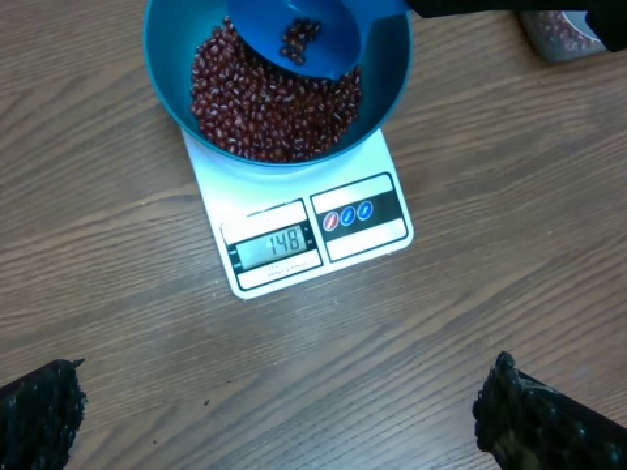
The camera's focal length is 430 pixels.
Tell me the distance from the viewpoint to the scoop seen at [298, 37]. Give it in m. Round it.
0.28 meters
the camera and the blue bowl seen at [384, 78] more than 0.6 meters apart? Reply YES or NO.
NO
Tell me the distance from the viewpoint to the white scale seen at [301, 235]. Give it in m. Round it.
0.34 meters
